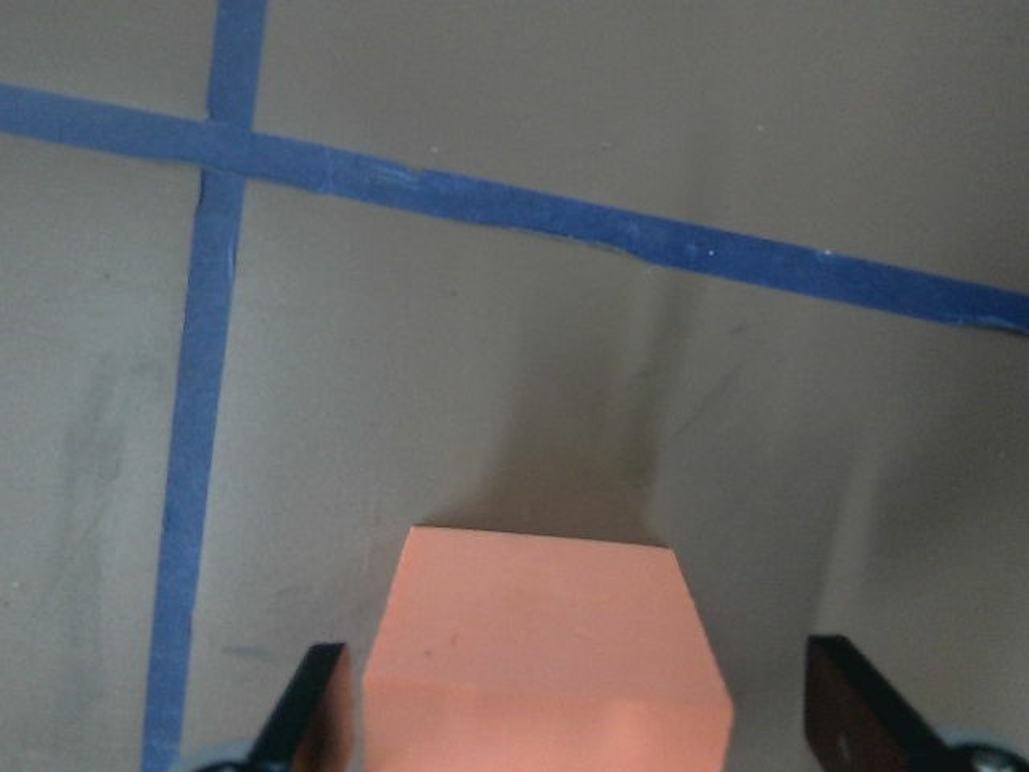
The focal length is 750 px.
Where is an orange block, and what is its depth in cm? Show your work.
Location: (531, 652)
Edge pixels: (373, 649), (709, 649)
Apparent size = 709 − 373 = 336 px
Physical size ≈ 5.9 cm
Distance = focal length × physical size ÷ apparent size = 750 × 5.9 ÷ 336 = 13.2 cm
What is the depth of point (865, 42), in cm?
14.7
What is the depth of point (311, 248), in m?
0.161
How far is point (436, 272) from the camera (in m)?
0.162
